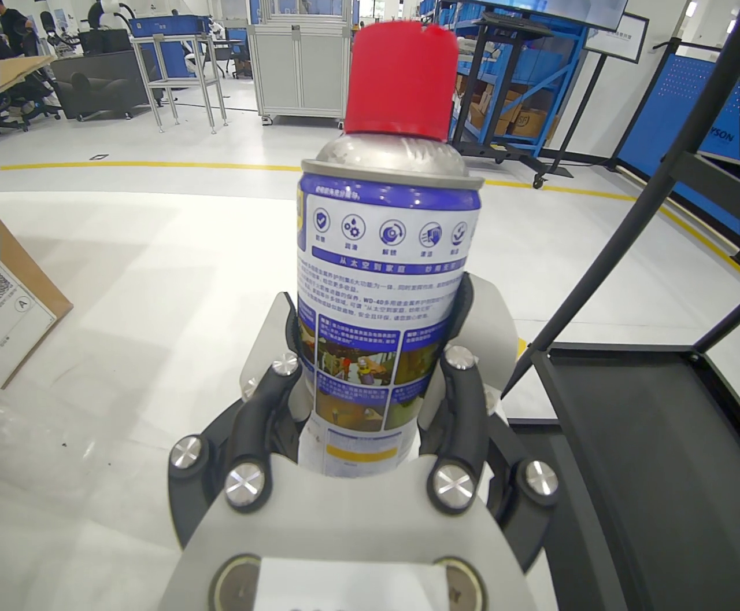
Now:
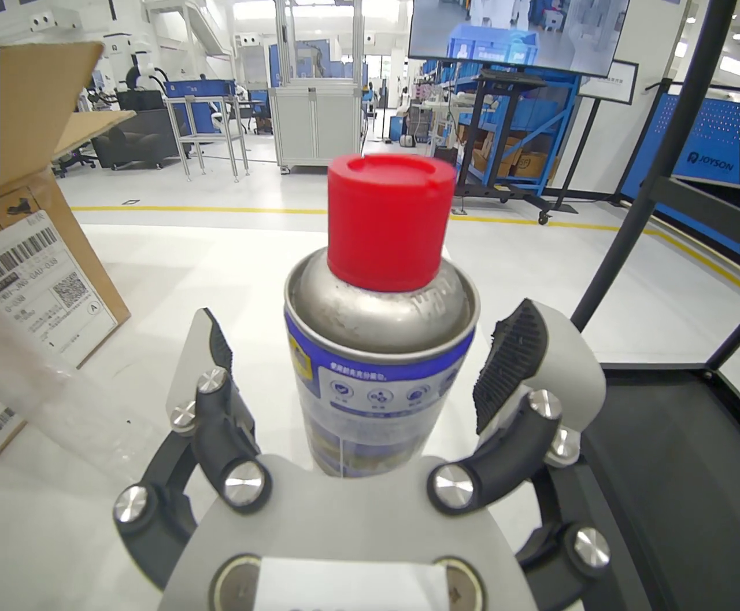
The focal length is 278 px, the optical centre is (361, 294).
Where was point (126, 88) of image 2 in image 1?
[88, 27]
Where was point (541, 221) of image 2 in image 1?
[536, 184]
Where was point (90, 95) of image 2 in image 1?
[50, 37]
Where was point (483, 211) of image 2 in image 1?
[477, 172]
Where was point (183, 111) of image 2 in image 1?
[152, 52]
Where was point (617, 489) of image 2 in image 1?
[598, 476]
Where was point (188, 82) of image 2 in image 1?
[156, 18]
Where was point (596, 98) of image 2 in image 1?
[603, 54]
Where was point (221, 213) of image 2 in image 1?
[197, 169]
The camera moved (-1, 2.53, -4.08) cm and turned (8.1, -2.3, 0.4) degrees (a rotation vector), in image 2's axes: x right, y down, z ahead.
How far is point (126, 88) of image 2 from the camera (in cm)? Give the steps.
Match in image 1: (88, 27)
Lens distortion: too large to triangulate
Estimated depth ≈ 315.8 cm
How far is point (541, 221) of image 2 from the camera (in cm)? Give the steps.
Match in image 1: (536, 184)
Lens distortion: too large to triangulate
Estimated depth ≈ 209.5 cm
